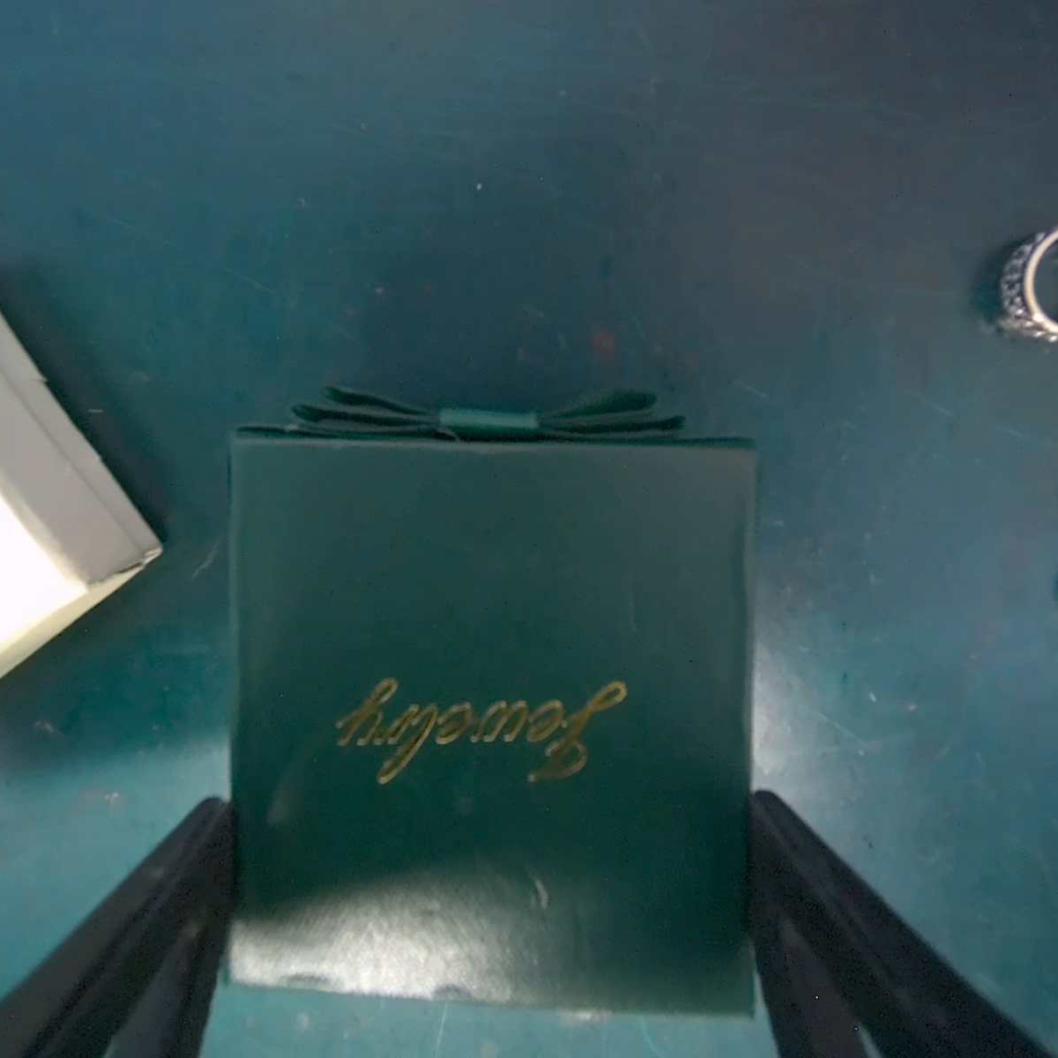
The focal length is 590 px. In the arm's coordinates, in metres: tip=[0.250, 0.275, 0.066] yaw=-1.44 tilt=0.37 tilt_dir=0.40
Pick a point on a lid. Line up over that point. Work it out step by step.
Lid: at (488, 641)
Going straight down, the gripper lands at: (474, 851)
Gap right in the image ≈ 0.002 m
Gap up in the image ≈ 0.033 m
Image right, in the arm's axes = (cos(yaw), sin(yaw)) = (cos(-1.44), sin(-1.44)) = (0.130, -0.991)
Image up, in the arm's axes = (-sin(yaw), cos(yaw)) = (0.991, 0.130)
Move = gap right * image right + gap up * image up = 0.002 * (0.130, -0.991) + 0.033 * (0.991, 0.130) = (0.033, 0.002) m
Goal = tip + move = (0.250, 0.275) + (0.033, 0.002) = (0.283, 0.277) m
Length of the move = sqrt(0.033^2 + 0.002^2) = 0.033 m
Lined up to begin with (within 0.02 m)? 0.033 >= 0.02, so no
